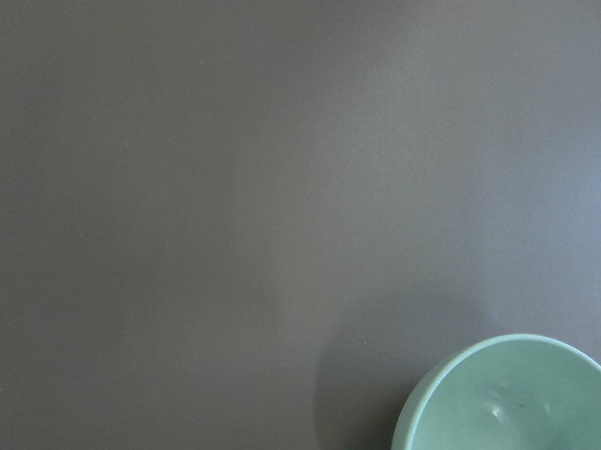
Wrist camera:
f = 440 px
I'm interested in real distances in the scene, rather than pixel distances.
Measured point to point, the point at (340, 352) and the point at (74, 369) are 5.5 inches apart.
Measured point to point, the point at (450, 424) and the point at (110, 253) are 8.3 inches apart.
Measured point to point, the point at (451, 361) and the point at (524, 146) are 7.3 inches apart.
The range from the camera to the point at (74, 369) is 8.6 inches.
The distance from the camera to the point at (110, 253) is 9.3 inches.
